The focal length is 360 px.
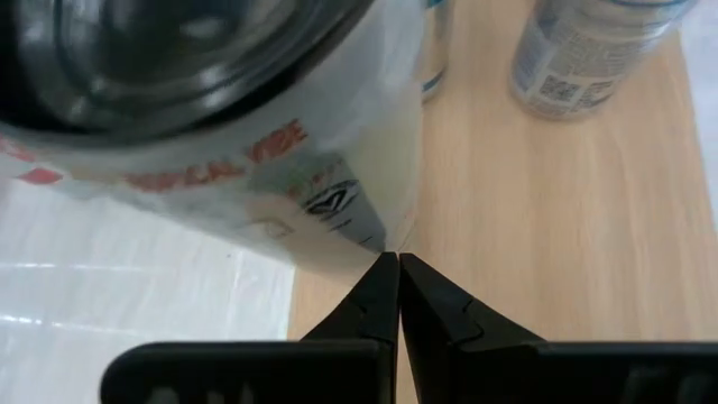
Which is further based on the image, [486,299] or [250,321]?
[250,321]

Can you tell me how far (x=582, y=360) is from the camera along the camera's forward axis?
0.04m

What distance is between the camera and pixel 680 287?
17.4 cm

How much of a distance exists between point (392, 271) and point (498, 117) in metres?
0.16

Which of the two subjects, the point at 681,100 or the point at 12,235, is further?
the point at 12,235

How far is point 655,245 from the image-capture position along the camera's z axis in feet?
0.59

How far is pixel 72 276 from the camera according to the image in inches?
10.66

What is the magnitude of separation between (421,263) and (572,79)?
12.1cm

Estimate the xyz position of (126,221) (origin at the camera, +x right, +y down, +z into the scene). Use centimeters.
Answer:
(-18.4, 1.3, 28.1)

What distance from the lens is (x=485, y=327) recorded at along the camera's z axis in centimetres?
6.3

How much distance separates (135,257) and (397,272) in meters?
0.26

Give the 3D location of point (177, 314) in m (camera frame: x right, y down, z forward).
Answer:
(-0.129, 0.076, 0.252)

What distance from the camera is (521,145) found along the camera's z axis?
203mm

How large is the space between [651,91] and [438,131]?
0.12m

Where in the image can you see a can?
(214,125)

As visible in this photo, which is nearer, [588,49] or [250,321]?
[588,49]

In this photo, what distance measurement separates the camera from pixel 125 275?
26.7cm

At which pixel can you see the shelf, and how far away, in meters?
(539,226), 0.191 meters

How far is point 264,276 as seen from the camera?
253 mm
